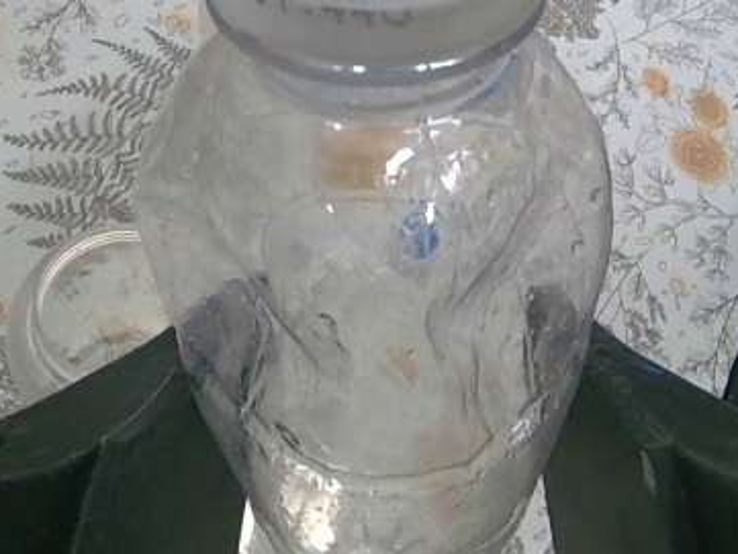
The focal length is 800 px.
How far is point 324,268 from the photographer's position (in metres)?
0.074

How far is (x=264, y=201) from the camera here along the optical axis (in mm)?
74

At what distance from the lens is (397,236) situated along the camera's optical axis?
0.072 meters

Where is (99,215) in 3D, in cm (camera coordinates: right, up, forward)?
(-12.7, 3.0, 38.4)

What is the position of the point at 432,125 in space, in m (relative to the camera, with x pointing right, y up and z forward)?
(0.006, 0.014, 0.072)

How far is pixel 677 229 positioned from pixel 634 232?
0.096 ft

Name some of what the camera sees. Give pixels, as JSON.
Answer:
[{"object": "clear crinkly bottle", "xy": [379, 301]}]

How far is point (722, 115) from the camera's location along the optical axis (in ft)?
1.655

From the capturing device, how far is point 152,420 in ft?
0.290

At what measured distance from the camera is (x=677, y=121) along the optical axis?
49.2 cm

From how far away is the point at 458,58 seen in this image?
0.224 ft

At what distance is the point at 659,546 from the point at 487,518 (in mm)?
28

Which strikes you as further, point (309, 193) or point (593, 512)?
point (593, 512)

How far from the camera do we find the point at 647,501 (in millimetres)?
77

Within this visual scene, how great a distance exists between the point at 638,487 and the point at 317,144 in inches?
1.81

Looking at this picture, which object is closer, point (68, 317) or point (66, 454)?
point (66, 454)

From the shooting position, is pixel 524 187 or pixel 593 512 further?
pixel 593 512

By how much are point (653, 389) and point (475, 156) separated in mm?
39
